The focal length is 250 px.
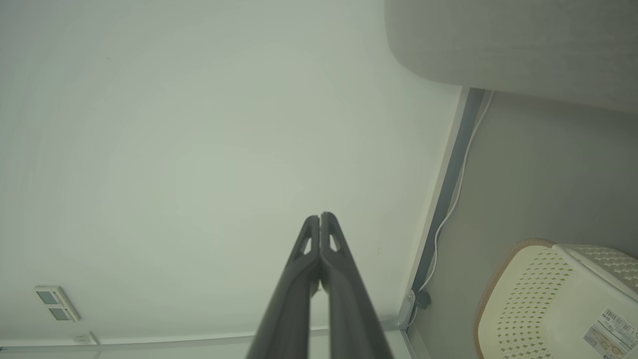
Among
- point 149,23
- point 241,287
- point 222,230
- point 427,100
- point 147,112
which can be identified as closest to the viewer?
point 149,23

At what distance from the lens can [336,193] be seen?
74.1 centimetres

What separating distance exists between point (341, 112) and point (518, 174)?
0.436 meters

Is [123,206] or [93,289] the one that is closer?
[123,206]

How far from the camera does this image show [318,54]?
560mm

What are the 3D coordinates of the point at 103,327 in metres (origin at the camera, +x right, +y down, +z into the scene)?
(-0.787, 0.475, 0.867)

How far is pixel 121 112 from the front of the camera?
55.5 cm

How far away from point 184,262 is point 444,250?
865mm

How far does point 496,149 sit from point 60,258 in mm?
1265

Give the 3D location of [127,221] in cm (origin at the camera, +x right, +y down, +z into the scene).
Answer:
(-53.8, 6.7, 68.5)

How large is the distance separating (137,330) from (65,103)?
0.808 metres

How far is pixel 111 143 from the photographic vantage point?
583mm

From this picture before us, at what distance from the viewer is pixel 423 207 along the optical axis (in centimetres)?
81.1

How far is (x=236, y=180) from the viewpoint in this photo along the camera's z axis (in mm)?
676

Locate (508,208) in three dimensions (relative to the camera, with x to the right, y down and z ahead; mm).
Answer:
(455, 25, 576)

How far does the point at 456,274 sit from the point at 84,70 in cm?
110.8

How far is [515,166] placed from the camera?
1.819 ft

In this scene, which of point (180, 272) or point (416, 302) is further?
point (416, 302)

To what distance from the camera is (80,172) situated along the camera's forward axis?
23.69 inches

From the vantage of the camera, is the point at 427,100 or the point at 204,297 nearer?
the point at 427,100

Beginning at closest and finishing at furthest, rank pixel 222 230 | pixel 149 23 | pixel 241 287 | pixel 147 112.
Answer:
pixel 149 23 → pixel 147 112 → pixel 222 230 → pixel 241 287

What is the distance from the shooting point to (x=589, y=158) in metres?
0.401

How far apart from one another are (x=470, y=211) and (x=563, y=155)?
285mm
